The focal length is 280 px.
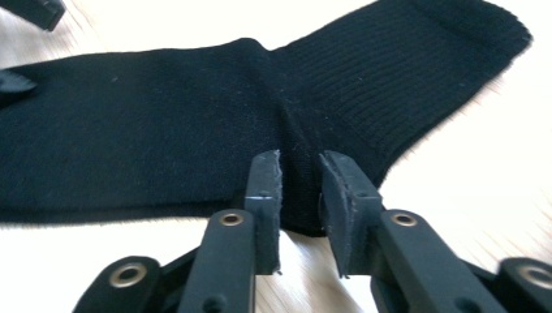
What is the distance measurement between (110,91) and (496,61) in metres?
0.18

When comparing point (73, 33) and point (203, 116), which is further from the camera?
point (73, 33)

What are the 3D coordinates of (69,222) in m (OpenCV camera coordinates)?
(-0.070, 0.022, 0.095)

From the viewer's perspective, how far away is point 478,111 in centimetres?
13.4

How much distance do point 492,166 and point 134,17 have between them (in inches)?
8.31

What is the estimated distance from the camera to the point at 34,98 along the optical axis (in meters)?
0.12

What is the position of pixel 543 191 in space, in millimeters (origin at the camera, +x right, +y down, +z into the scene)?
(110, 14, 115)

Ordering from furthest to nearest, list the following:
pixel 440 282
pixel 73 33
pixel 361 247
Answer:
pixel 73 33 > pixel 361 247 > pixel 440 282

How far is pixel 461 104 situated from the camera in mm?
124

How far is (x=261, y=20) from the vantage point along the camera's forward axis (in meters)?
0.17

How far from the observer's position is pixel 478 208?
0.11 metres

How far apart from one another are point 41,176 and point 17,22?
14.6cm

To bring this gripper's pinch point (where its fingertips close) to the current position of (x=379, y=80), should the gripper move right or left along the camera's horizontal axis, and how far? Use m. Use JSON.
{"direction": "right", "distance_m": 0.037}

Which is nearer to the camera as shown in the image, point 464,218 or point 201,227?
point 201,227

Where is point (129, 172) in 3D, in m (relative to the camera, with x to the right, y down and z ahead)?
(-0.050, 0.006, 0.097)

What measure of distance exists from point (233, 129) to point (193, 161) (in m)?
0.02

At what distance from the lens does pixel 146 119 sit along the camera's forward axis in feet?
0.37

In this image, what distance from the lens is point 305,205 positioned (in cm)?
9.0

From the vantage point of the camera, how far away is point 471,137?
128 mm

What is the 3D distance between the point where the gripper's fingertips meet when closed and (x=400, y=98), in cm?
5.4

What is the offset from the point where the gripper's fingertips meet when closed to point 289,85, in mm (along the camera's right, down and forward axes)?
(-3, -37, 11)

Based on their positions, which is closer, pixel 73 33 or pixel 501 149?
pixel 501 149

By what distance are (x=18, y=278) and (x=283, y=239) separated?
3.94 inches

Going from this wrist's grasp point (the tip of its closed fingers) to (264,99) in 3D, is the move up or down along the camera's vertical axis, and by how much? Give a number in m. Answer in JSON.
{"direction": "up", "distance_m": 0.030}

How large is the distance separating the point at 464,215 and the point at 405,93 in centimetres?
5.5

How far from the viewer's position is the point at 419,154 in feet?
0.38

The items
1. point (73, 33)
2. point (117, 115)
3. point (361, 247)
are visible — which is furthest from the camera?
point (73, 33)
